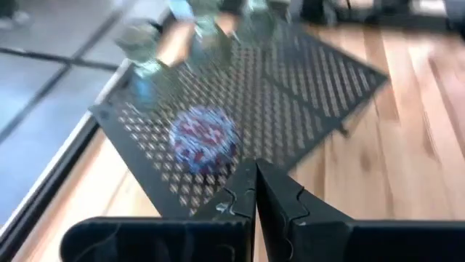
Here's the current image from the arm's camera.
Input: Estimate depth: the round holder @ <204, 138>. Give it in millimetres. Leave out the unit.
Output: 208
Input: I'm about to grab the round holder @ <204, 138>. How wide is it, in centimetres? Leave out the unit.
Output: 5.8
